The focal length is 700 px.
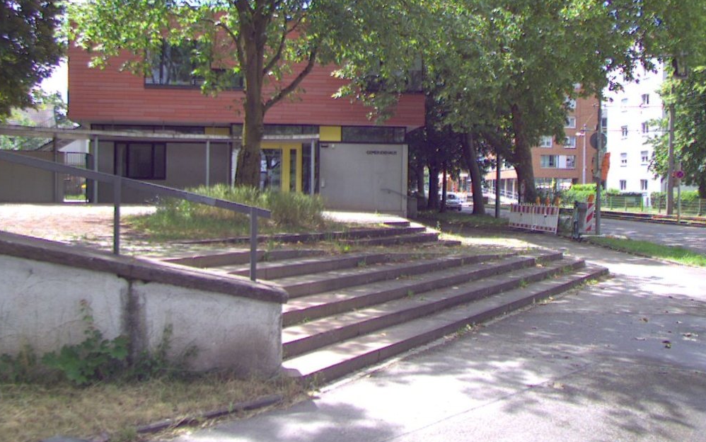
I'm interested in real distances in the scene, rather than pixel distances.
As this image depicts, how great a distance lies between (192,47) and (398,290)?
846 cm

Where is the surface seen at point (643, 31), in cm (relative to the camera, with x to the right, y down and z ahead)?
(988, -623, 2426)

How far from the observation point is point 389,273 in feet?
27.5

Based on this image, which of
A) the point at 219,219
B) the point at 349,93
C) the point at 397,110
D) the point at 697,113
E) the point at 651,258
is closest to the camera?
the point at 219,219

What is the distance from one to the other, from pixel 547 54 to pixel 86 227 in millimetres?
15412

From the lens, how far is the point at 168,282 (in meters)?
4.61

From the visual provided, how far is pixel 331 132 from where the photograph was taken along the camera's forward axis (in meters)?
28.7

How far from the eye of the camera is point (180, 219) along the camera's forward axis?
34.6 ft

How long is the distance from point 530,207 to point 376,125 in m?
7.69

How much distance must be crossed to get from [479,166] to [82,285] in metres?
37.1

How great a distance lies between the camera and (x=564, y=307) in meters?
8.72

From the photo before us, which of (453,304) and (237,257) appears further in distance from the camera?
(453,304)

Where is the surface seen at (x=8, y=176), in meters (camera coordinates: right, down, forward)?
(-13.08, -1.60, 26.10)

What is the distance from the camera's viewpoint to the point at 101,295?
451 cm

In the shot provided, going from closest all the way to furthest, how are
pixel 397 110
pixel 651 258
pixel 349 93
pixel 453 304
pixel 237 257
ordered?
pixel 237 257 → pixel 453 304 → pixel 651 258 → pixel 397 110 → pixel 349 93

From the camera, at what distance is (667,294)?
1007 centimetres

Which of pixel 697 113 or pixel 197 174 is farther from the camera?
pixel 697 113

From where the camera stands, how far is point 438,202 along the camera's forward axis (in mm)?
48394

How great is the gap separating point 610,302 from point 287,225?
500 cm

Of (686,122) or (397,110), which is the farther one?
(686,122)

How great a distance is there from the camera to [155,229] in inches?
378

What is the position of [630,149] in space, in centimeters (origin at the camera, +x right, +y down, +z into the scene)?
(2865, -712, 7380)

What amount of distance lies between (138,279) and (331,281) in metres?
3.03
